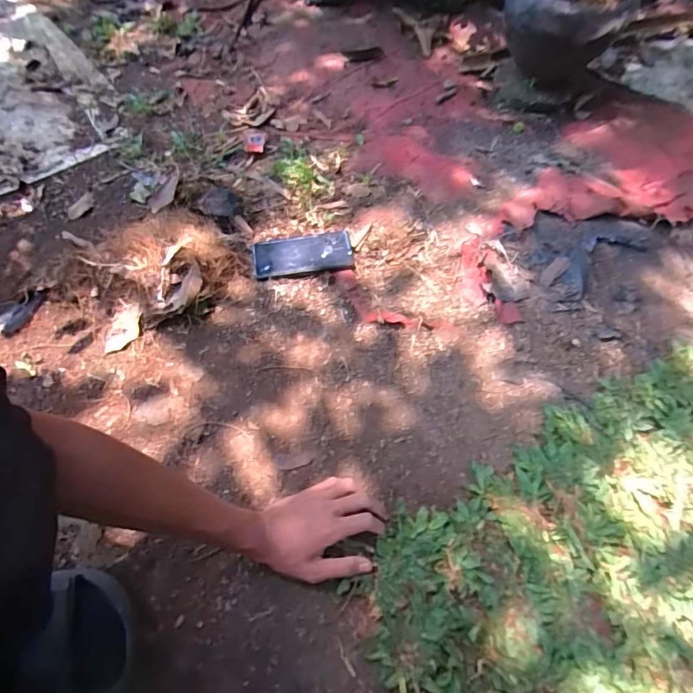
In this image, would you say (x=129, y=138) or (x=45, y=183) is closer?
(x=45, y=183)

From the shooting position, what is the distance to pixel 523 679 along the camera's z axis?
0.534m

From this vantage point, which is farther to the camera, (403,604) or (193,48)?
(193,48)

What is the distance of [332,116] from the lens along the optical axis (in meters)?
1.013

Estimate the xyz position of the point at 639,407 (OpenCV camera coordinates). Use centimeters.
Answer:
(40.4, 7.9, 69.5)

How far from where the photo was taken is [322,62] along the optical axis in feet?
3.502

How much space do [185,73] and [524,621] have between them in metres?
1.269

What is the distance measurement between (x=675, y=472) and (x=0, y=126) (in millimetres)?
1354

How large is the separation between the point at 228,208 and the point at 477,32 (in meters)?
0.856

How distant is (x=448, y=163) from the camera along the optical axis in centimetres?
91.5

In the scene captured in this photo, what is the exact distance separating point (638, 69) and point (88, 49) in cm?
136.9

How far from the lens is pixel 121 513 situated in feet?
1.344

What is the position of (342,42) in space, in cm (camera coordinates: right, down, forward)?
(-1.0, -75.6, 107.8)

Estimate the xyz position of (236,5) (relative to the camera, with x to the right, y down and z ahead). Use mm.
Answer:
(-306, -952, 1180)

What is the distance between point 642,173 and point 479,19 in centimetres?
63.1

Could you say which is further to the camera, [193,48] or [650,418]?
[193,48]

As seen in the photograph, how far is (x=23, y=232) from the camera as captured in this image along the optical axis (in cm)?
77.8

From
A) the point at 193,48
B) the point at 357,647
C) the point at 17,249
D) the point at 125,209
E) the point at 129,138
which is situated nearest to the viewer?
the point at 357,647

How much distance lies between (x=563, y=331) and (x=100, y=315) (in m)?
0.733

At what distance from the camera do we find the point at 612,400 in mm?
699

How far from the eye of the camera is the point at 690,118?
0.945 metres

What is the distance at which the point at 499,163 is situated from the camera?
3.105 ft

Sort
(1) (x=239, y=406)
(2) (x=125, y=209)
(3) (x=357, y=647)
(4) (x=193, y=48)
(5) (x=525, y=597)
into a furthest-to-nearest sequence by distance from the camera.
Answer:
(4) (x=193, y=48) > (2) (x=125, y=209) > (1) (x=239, y=406) > (5) (x=525, y=597) > (3) (x=357, y=647)
